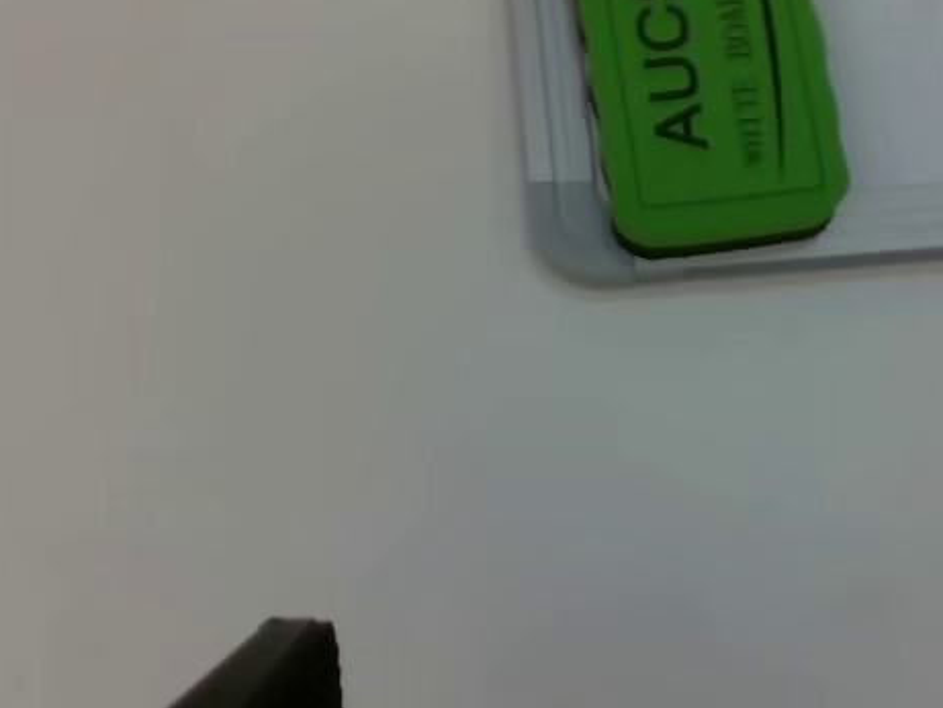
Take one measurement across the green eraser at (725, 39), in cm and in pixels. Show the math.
True span ~ 5.8 cm
Edges: (587, 63), (819, 24)
Span in the image = sqrt((819 - 587)**2 + (63 - 24)**2) = 235 px
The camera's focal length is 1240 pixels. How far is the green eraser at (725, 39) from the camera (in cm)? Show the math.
Distance = focal length * true span / span in the image = 1240 * 5.8 / 235 = 30.6 cm
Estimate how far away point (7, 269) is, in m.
0.316
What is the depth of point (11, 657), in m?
0.301
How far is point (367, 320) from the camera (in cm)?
31.6
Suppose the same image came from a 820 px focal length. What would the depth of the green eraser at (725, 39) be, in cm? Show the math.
Distance = focal length * true span / span in the image = 820 * 5.8 / 235 = 20.2 cm
